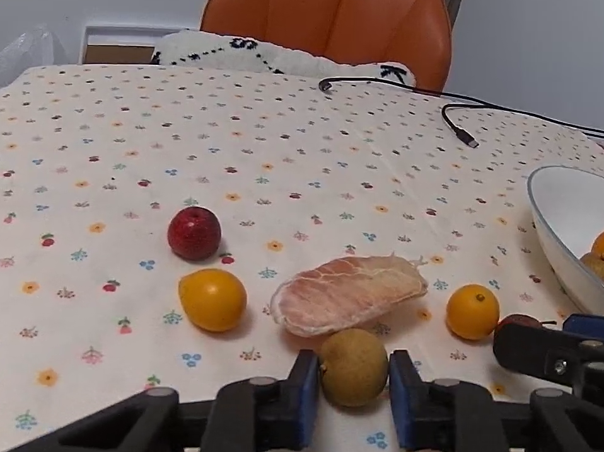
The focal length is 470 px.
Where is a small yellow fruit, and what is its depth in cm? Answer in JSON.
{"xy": [211, 294], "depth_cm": 17.3}
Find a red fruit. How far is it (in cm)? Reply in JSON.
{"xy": [194, 229], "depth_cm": 20.3}
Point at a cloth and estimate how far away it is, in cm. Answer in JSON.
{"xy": [190, 47], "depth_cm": 74.3}
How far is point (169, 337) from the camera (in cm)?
17.1
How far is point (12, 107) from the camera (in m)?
0.29
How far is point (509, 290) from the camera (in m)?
0.26
